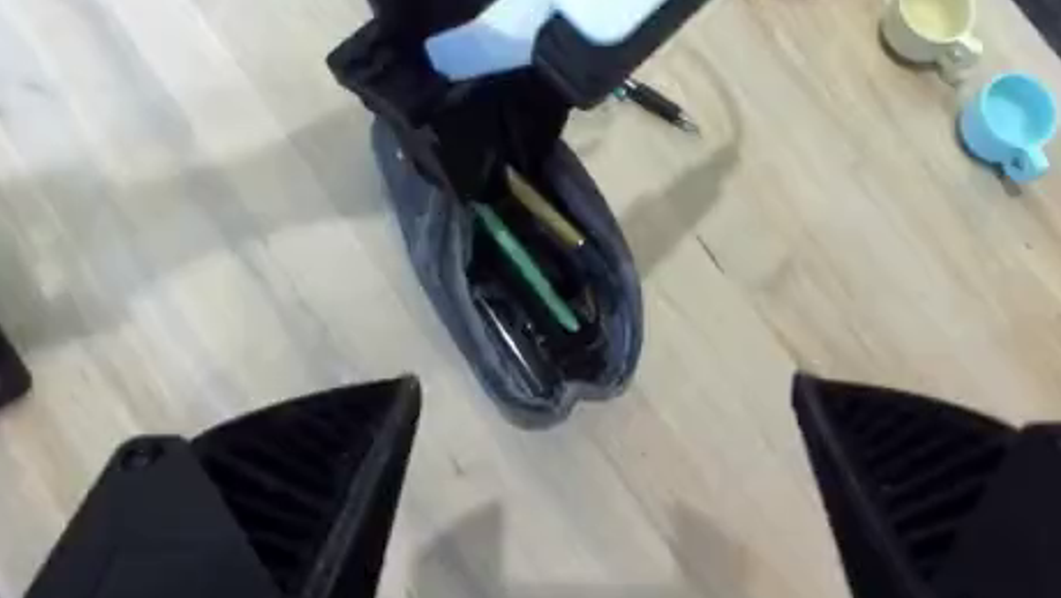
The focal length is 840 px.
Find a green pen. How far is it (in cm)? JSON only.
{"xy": [510, 248], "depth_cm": 49.6}
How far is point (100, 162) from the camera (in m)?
0.517
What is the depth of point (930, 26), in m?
0.589
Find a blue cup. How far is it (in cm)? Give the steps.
Position in the image: (1009, 121)
Edges: (991, 163), (1041, 83)
Span in pixels = √((1041 - 991)² + (163 - 83)²) = 94 px
Actual span ≈ 6.3 cm
Depth = focal length · actual span / span in pixels = 840 · 6.3 / 94 = 56.3 cm
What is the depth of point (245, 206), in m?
0.522
